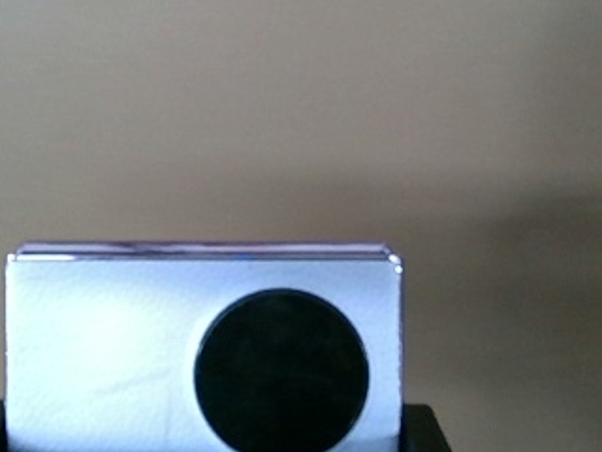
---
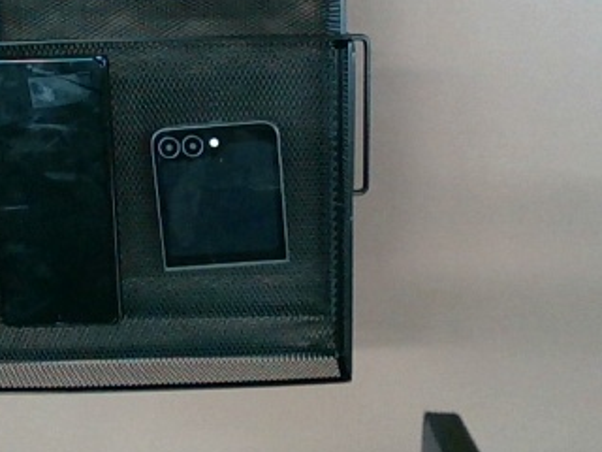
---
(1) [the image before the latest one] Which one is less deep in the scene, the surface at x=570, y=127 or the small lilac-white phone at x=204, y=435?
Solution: the small lilac-white phone at x=204, y=435
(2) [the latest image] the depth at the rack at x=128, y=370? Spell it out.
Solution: four hundred thirty-nine millimetres
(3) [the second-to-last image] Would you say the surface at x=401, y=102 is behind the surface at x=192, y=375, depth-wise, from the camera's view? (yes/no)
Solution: yes
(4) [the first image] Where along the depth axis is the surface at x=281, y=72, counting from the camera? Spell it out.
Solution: four hundred eleven millimetres
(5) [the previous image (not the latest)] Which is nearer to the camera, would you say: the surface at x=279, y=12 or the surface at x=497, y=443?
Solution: the surface at x=279, y=12
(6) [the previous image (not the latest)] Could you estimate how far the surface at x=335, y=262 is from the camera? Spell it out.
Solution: one hundred thirty-six millimetres
